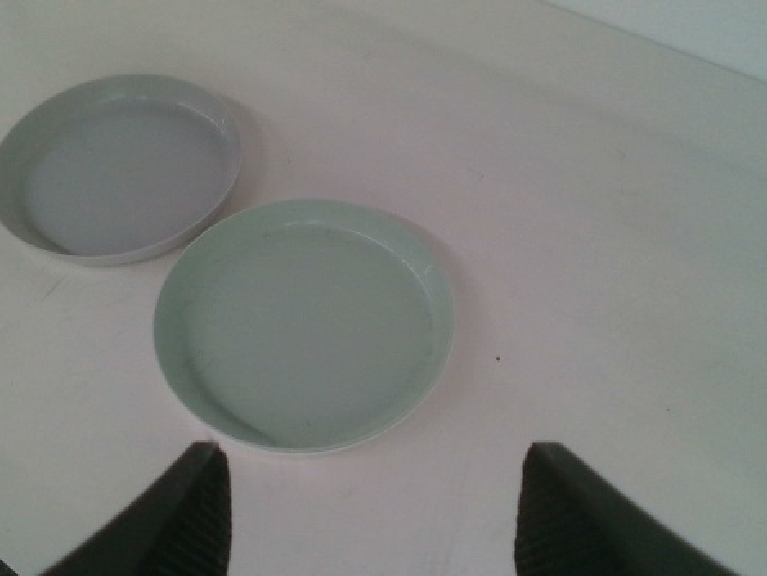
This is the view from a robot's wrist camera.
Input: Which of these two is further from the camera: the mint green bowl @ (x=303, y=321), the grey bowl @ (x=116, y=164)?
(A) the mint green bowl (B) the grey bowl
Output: B
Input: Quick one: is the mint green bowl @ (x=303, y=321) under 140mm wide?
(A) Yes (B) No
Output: B
